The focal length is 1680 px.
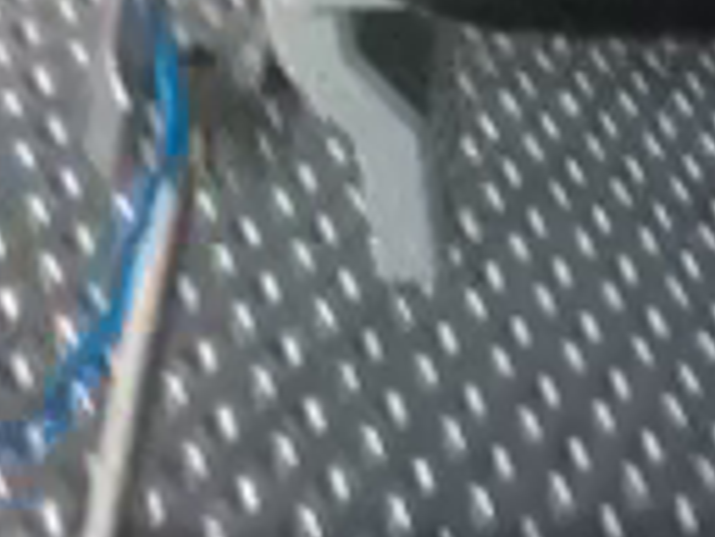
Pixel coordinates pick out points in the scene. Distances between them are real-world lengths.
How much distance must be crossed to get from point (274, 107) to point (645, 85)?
12.3 cm

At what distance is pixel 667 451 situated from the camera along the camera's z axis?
1.327ft

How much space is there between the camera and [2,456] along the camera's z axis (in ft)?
1.204

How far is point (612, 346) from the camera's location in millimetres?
427

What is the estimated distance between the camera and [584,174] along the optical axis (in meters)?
0.478

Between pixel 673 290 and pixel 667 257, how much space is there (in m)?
0.012

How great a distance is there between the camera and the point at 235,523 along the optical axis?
0.365 m

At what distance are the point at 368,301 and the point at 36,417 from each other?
3.41 inches

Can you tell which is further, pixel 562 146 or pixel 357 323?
pixel 562 146

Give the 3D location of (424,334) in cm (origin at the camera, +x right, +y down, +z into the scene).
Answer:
(1.6, 1.6, 41.7)

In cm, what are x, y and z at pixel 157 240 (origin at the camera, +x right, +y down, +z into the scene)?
(-3.4, -0.5, 29.7)

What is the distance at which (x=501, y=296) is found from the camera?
0.433 m

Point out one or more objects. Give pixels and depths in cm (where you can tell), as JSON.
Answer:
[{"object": "thin post", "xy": [113, 19], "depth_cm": 26.0}, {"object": "blue cable", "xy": [141, 224]}]

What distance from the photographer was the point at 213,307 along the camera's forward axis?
1.345 feet

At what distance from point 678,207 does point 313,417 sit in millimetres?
141

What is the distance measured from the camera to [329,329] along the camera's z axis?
41.2cm

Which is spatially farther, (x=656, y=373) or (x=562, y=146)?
(x=562, y=146)
